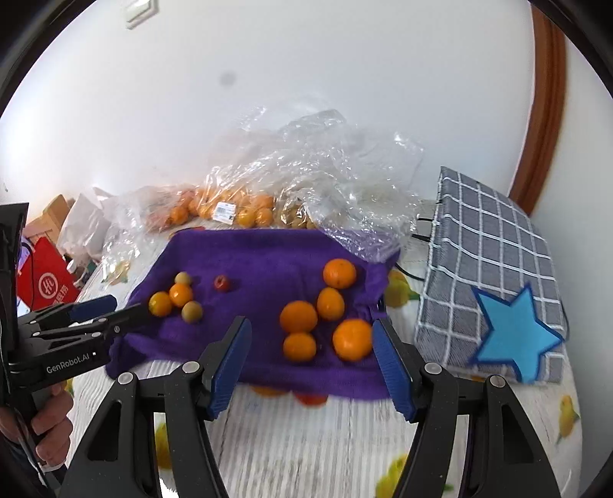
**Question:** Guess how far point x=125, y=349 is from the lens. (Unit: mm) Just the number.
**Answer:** 215

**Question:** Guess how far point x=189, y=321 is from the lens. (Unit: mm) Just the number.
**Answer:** 263

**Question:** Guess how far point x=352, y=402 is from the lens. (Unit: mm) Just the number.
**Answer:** 202

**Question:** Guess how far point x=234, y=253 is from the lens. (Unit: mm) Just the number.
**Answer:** 360

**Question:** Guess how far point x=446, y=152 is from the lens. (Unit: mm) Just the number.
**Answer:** 383

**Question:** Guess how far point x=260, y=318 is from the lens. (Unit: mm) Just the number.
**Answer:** 274

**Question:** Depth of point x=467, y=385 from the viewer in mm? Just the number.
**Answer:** 63

